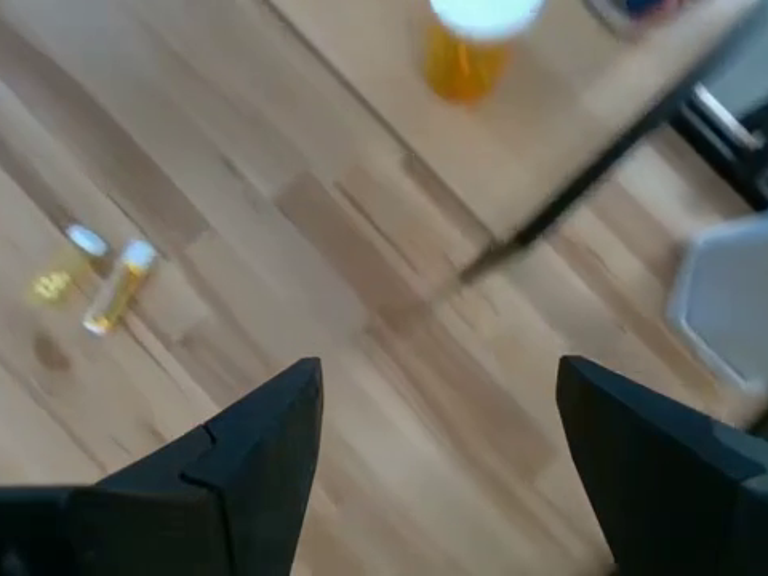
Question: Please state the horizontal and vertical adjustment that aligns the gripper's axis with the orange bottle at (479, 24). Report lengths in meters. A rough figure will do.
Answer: 0.02 m to the right, 0.08 m up

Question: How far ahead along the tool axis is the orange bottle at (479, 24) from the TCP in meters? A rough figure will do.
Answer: 0.12 m

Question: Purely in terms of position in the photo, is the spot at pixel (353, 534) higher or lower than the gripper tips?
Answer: lower

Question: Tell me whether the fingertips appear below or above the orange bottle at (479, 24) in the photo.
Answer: below

